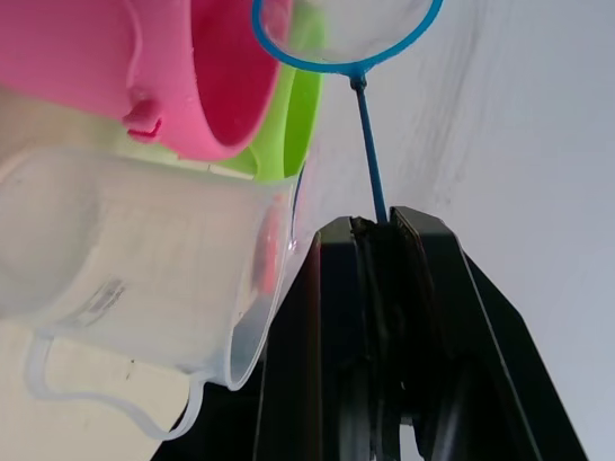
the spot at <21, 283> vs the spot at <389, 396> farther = spot at <21, 283>
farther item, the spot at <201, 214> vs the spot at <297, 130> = spot at <297, 130>
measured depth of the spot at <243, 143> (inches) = 7.4
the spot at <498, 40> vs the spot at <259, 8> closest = spot at <259, 8>
